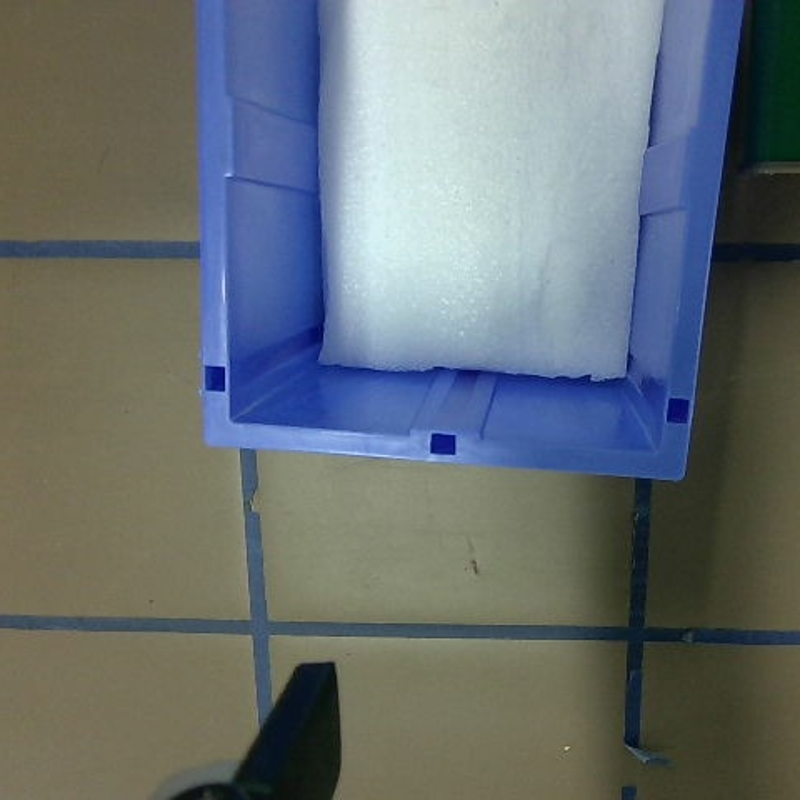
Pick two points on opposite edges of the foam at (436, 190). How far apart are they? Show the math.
Physical span ≈ 15.9 cm
Edge pixels: (322, 190), (637, 190)
Span in pixels = 637 - 322 = 315 px
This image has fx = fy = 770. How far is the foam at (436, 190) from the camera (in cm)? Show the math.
Distance from the camera = focal length × physical span / span in pixels = 770 × 15.9 / 315 = 38.9 cm
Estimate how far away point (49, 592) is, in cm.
48.9
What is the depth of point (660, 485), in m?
0.47
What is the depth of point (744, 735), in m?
0.50
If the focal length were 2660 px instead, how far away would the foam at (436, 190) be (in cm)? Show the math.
Distance from the camera = focal length × physical span / span in pixels = 2660 × 15.9 / 315 = 134.3 cm
